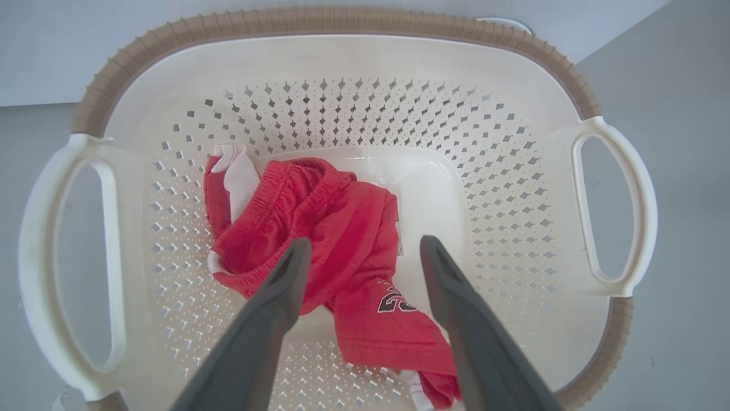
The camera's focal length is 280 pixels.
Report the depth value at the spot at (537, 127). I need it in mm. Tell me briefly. 177 millimeters or so.
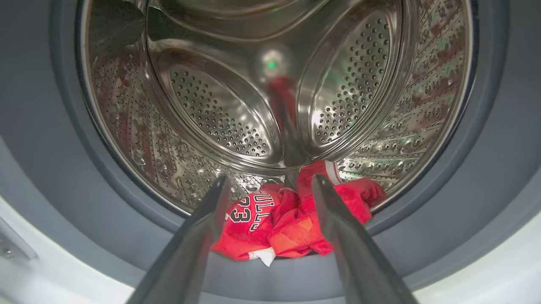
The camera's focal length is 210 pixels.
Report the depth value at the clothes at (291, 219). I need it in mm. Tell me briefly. 203 millimeters or so.
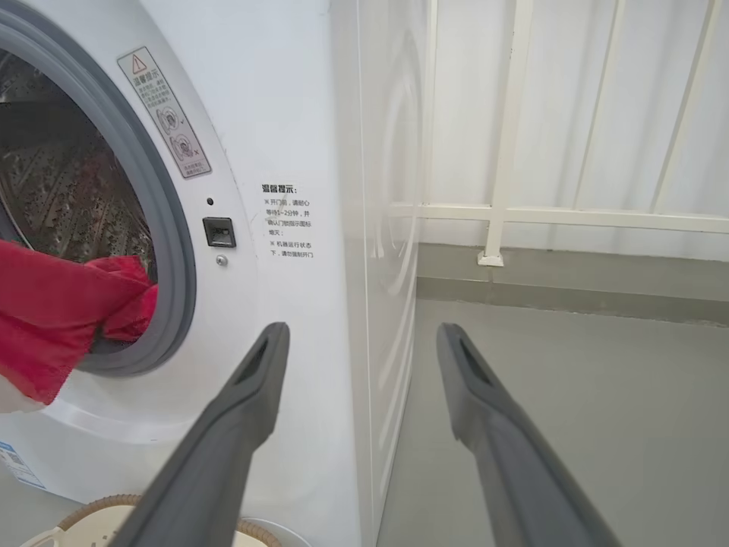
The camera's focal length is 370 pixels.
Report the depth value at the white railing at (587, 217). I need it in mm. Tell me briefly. 1083 millimeters or so.
